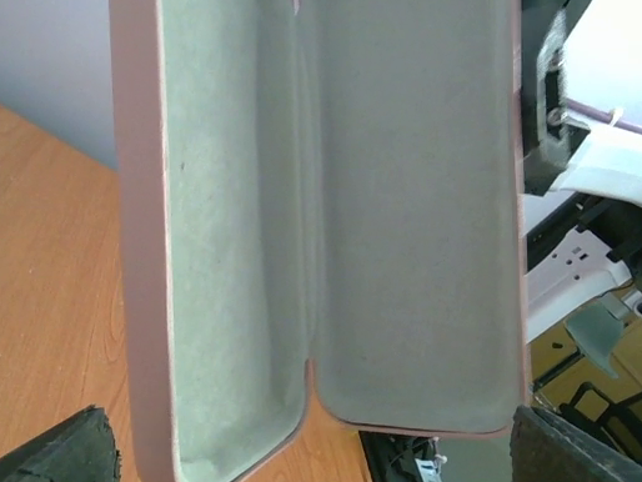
How far apart are pixel 38,397 and pixel 585,5 in real space, point to point?
17.3 inches
How far apart are pixel 620,73 and pixel 315,90 in real space, point to point?
34.1 inches
How far apart are pixel 279,324 and pixel 631,377 in real space, point to point?
133.5 inches
In this picture, how far from the camera is pixel 620,73?
33.1 inches
what depth is pixel 38,397 at
13.4 inches
Please report the distance between the lens and pixel 279,324.
6.7 inches
